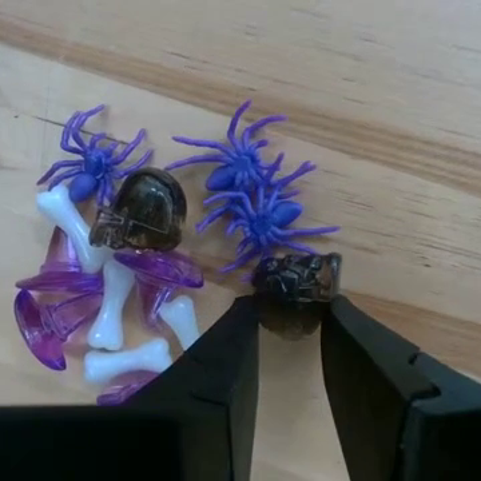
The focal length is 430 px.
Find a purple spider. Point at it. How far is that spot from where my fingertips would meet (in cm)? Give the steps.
Where the fingertips would meet: at (296, 314), depth ≈ 10.9 cm
Purple spider: at (241, 173), depth ≈ 11.1 cm
Forward = object depth - fingertip depth = 11.1 - 10.9 = 0.2 cm
Right of the fingertips ≈ -1.4 cm
Down from the fingertips ≈ -3.6 cm
Total distance = √(forward² + right² + down²) = √(0.2² + (-1.4)² + (-3.6)²) = 3.9 cm
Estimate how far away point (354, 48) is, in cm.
10.8
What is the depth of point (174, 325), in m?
0.12
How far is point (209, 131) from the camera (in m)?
0.11
